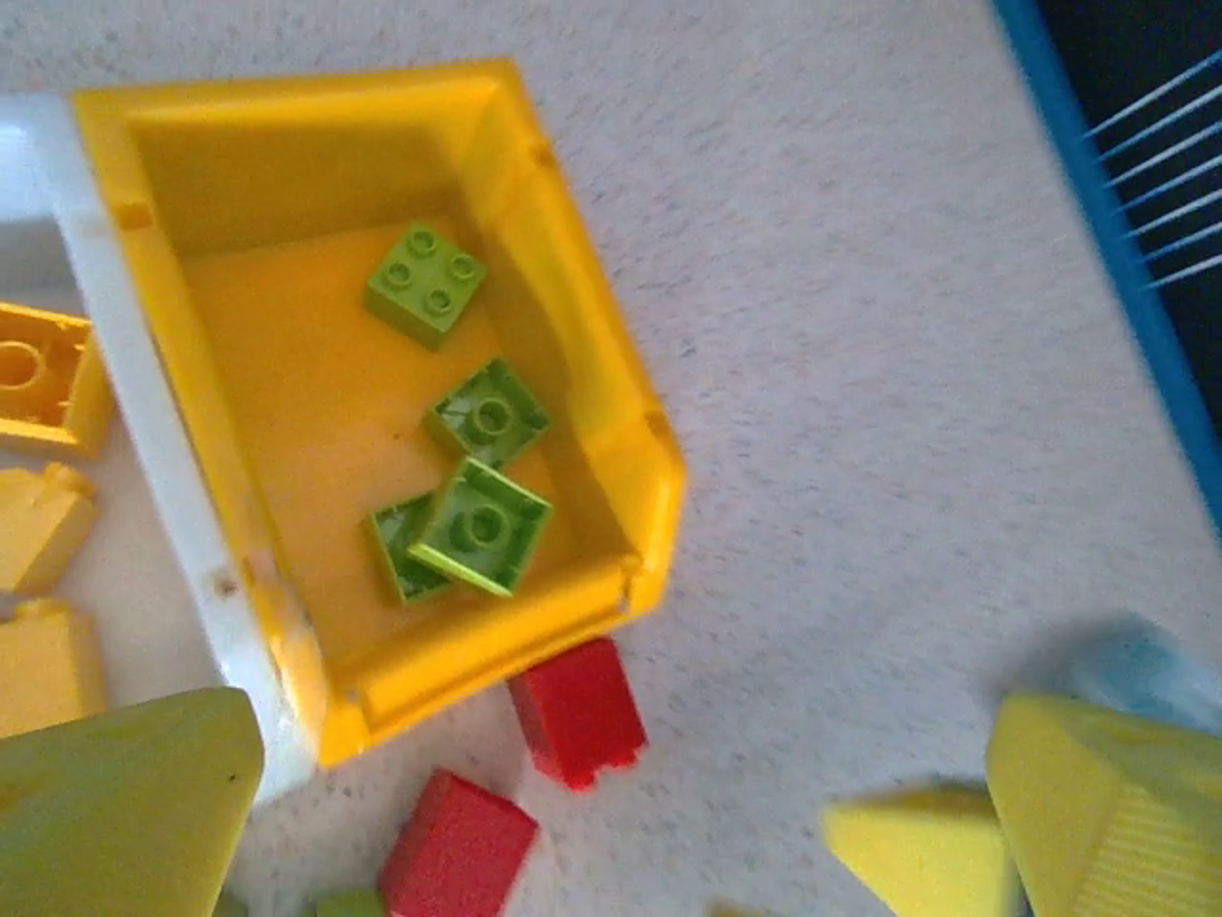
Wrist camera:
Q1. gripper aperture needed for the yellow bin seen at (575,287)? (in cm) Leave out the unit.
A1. 12.0

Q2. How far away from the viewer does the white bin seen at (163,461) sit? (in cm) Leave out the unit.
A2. 16.7

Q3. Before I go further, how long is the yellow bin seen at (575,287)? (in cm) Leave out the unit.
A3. 18.0

